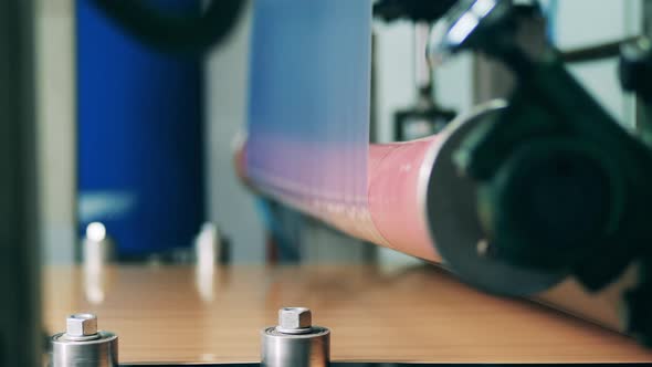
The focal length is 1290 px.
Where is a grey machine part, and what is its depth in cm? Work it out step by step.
Position in the image: (464, 217)
Opposite edges: (442, 133), (502, 294)
Apparent size = sqrt((502 - 442)^2 + (294 - 133)^2) = 172 px
Actual size ≈ 18.0 cm
Distance from the camera = focal length * actual size / apparent size = 1290 * 18.0 / 172 = 135.0 cm
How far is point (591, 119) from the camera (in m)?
1.279
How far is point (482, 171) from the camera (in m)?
1.256
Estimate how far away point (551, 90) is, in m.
1.275
